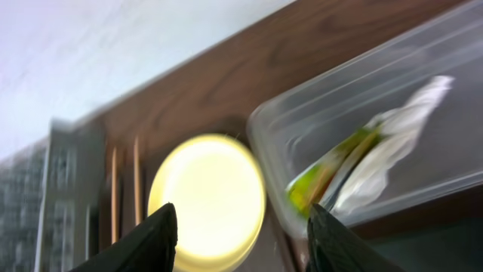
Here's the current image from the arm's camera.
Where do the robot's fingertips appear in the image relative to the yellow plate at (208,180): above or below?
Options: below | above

below

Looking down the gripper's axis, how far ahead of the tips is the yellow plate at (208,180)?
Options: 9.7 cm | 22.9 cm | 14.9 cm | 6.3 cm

22.9 cm

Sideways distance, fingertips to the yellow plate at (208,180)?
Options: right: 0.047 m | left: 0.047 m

left: 0.047 m

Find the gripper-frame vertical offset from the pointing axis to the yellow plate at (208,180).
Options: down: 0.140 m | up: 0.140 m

down: 0.140 m

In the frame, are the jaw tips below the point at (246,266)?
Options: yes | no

no

